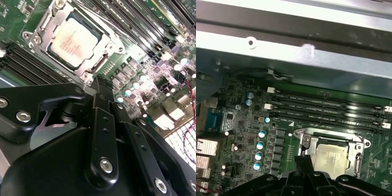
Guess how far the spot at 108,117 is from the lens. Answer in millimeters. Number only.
96
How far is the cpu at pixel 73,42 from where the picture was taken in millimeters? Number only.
177
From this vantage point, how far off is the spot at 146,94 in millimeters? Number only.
224
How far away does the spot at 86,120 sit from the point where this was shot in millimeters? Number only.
104
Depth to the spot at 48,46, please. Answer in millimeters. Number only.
181
